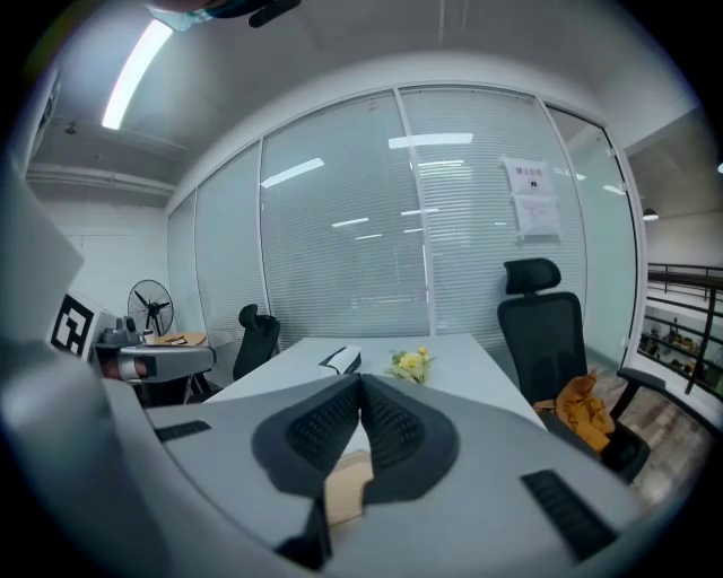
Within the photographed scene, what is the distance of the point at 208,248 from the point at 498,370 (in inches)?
87.80

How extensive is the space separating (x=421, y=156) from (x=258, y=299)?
143.8cm

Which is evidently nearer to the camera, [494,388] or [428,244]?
[494,388]

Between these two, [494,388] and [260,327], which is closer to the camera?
[494,388]

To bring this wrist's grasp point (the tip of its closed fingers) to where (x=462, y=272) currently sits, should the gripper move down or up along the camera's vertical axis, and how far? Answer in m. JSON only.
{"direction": "up", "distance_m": 0.139}

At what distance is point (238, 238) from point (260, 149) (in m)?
0.759

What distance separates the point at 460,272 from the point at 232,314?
173.8cm

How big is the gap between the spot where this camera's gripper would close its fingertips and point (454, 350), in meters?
0.735

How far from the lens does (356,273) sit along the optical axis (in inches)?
37.16

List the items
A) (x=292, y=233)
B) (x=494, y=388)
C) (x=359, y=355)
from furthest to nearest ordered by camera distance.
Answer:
(x=292, y=233)
(x=359, y=355)
(x=494, y=388)

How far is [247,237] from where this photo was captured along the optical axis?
112.1 centimetres

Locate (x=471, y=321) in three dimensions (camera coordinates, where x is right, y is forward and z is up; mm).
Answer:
(587, 824, -175)

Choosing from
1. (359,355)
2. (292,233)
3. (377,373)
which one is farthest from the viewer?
(292,233)

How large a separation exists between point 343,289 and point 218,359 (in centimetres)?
171.5

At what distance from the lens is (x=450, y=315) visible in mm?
850

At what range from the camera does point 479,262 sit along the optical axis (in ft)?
2.583

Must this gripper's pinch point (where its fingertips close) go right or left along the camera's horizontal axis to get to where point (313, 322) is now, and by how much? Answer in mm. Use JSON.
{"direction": "left", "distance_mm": 311}

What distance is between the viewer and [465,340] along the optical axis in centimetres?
75.2

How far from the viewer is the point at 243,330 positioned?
4.079 ft

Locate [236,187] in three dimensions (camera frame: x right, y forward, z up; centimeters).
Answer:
(-108.1, 112.4, 86.3)

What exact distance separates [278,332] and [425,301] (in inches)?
32.91

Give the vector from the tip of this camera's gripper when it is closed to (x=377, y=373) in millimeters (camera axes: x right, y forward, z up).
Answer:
(61, 490, -262)

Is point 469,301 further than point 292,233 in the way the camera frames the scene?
No

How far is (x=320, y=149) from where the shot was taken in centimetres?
91.7

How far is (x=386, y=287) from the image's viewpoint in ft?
2.990

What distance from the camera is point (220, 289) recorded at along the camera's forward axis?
127.0cm

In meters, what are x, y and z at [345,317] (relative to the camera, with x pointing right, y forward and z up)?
(-0.108, 0.989, -0.171)
